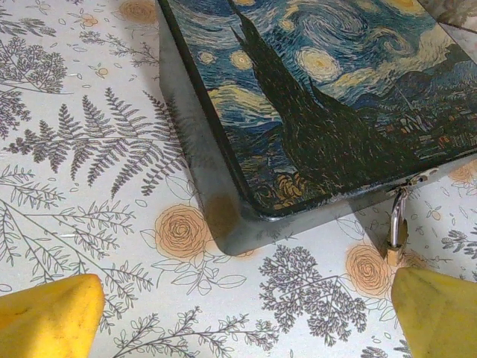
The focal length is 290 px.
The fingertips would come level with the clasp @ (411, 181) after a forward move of 3.6 in.
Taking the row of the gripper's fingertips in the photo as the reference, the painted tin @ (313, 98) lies above it.
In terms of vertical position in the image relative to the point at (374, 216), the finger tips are further down.
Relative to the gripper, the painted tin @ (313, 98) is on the right.
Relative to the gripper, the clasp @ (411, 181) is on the right.
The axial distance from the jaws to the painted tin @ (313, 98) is 4.4 in.
